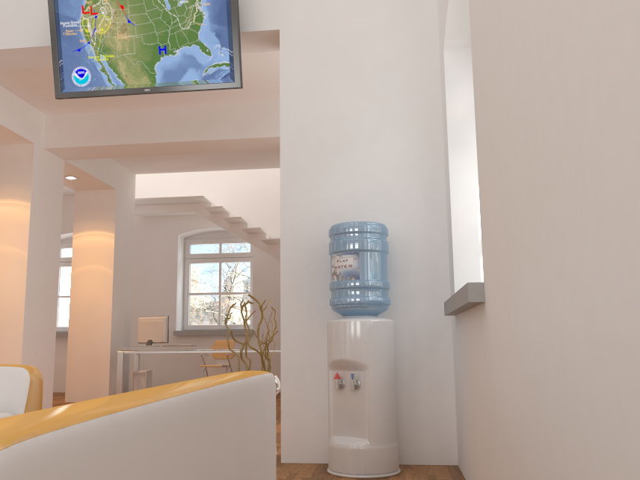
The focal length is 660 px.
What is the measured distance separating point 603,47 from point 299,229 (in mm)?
3425

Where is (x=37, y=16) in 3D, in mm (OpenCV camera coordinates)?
(-2147, -1704, 4987)

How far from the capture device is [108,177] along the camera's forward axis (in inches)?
363

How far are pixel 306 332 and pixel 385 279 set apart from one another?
70 centimetres

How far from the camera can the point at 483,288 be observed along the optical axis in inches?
107

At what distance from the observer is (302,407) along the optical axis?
432cm

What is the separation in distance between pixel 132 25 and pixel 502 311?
3.56 meters

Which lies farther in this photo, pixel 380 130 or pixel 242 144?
pixel 242 144

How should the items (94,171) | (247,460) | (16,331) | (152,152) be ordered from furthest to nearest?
(94,171) → (152,152) → (16,331) → (247,460)

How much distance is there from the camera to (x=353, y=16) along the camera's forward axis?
4.71 m

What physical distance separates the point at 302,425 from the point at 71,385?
5.90m

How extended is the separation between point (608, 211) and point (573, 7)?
450mm

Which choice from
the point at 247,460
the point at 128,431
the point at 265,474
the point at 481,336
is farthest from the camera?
the point at 481,336

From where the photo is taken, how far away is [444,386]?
4249 millimetres

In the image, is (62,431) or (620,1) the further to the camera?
(620,1)

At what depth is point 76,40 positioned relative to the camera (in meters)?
4.74

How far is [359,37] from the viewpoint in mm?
4674

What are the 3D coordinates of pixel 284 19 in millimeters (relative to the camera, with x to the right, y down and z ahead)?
(-256, -1591, 4762)

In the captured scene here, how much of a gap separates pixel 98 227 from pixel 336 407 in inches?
255

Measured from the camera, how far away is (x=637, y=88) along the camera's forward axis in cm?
101

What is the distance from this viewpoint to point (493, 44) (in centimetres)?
231

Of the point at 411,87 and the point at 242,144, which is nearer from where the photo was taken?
the point at 411,87

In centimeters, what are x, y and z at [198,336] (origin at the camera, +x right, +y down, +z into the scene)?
(-202, 159, 1098)
